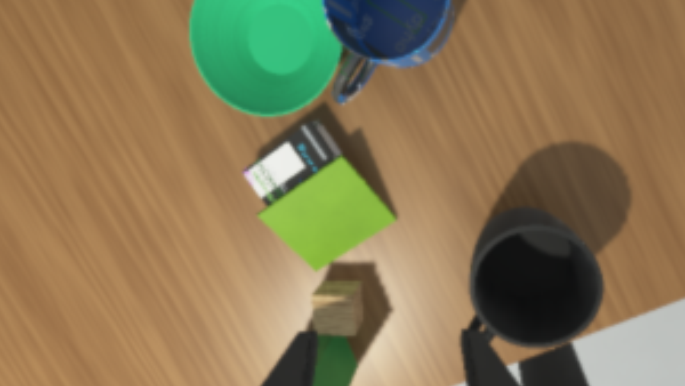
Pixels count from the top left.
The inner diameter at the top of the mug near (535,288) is 85 mm.
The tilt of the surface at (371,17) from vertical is 89 degrees.
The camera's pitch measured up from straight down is 18 degrees.
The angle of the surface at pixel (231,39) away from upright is 46 degrees.
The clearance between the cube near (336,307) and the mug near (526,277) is 91 mm.
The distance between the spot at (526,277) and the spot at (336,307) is 166 mm.
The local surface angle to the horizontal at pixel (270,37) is 0 degrees.
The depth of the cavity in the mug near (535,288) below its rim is 81 mm.
